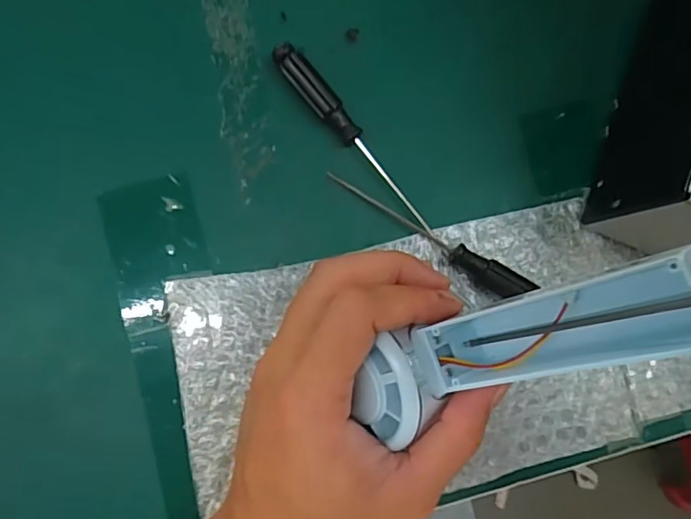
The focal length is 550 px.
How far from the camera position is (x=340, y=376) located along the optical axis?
0.190 m

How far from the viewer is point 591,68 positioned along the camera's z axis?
11.75 inches

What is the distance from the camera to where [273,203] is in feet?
0.890

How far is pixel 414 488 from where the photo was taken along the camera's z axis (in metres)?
0.200

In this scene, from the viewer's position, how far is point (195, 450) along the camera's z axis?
9.93 inches

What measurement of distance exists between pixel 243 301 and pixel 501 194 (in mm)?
144

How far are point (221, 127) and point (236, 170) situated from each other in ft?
0.075

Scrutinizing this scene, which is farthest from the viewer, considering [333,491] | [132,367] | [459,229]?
[459,229]

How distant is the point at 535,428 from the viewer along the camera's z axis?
0.902ft

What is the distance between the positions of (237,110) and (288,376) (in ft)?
0.475

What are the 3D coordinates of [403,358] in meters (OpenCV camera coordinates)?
(0.021, 0.036, 0.198)

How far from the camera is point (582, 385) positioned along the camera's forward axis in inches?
11.05

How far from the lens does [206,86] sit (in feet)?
0.899

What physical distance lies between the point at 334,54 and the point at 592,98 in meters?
0.143

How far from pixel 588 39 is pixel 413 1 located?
0.319ft

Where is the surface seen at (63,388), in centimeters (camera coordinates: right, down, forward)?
(-13.2, 6.0, 25.3)

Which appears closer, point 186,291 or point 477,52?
point 186,291

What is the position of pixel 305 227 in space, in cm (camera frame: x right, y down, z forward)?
(-2.0, -1.6, 27.2)

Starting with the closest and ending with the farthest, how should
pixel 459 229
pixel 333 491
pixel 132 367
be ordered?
pixel 333 491 < pixel 132 367 < pixel 459 229

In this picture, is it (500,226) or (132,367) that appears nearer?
(132,367)

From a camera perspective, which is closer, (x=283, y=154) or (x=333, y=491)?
(x=333, y=491)

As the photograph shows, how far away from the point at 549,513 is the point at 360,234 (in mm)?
962

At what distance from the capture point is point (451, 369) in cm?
20.8
